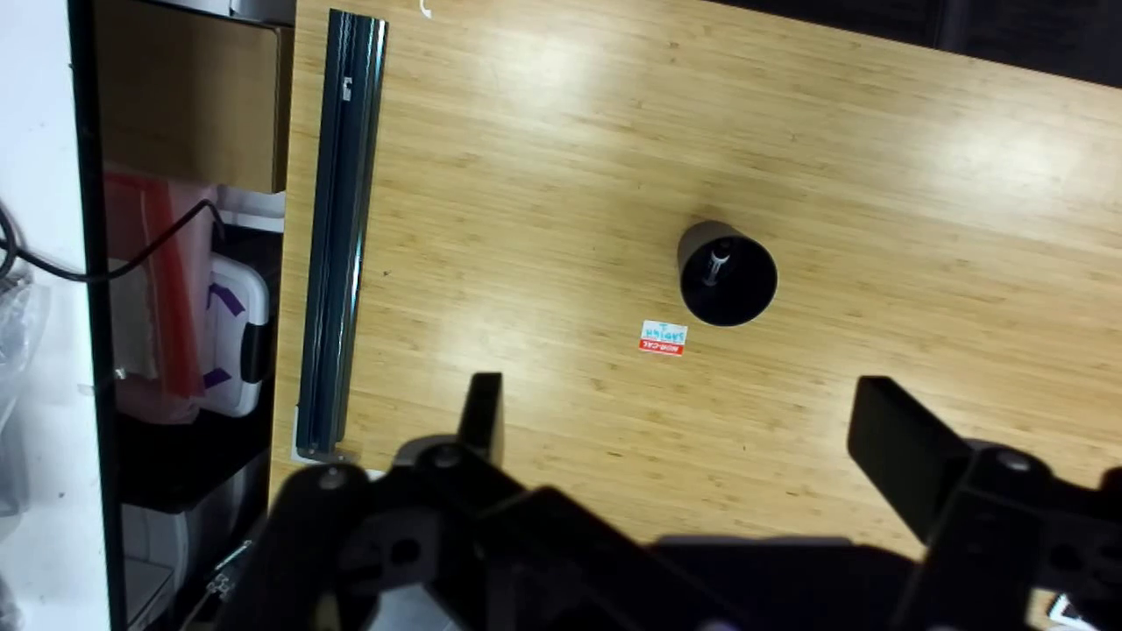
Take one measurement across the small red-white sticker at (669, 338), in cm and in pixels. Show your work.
Real span ≈ 5.3 cm
Opposite edges: (641, 334), (685, 341)
Span in the image = √((685 − 641)² + (341 − 334)²) = 45 px
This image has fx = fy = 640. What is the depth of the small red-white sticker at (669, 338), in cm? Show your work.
Depth = focal length × real span ÷ span in the image = 640 × 5.3 ÷ 45 = 75.4 cm
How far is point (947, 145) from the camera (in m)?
0.66
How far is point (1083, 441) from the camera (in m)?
0.76
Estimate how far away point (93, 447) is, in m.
0.77
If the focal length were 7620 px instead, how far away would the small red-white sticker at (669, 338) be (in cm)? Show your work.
Depth = focal length × real span ÷ span in the image = 7620 × 5.3 ÷ 45 = 897.5 cm
